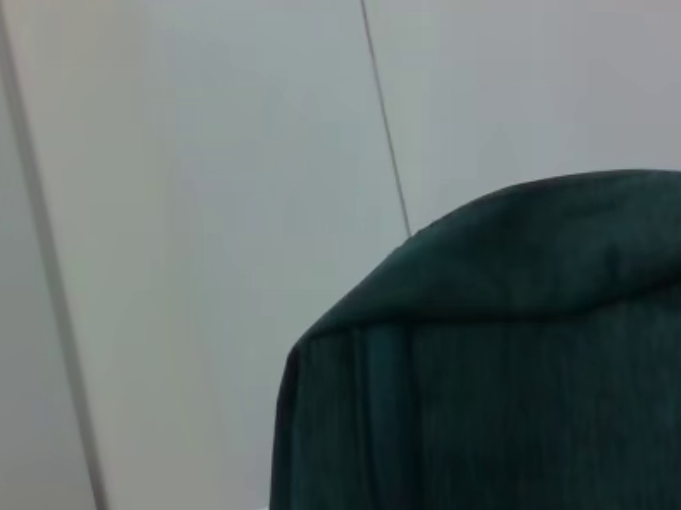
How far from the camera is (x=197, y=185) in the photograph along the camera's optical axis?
3.136ft

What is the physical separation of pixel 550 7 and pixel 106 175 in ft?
1.939

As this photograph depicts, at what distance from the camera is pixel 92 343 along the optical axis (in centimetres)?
120.5

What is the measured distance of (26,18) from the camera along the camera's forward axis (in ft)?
3.794

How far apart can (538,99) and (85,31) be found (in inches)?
22.43

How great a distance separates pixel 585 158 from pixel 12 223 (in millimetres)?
801

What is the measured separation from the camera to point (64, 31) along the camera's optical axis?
1.096 meters

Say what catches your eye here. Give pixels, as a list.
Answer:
- bag (550, 472)

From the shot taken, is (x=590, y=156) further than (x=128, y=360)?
No

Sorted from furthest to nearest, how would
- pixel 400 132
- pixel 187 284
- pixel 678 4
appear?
pixel 187 284 > pixel 400 132 > pixel 678 4

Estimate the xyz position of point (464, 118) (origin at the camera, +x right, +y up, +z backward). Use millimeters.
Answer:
(80, 88, -697)

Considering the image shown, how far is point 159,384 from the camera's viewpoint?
43.42 inches

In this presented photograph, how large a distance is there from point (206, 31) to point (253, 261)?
0.653ft

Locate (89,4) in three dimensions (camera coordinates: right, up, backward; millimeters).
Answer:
(-249, 248, -1042)

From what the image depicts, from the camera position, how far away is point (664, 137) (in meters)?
0.594

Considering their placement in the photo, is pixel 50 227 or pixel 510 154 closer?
pixel 510 154

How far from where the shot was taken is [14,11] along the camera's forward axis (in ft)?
3.864

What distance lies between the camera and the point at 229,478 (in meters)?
1.038
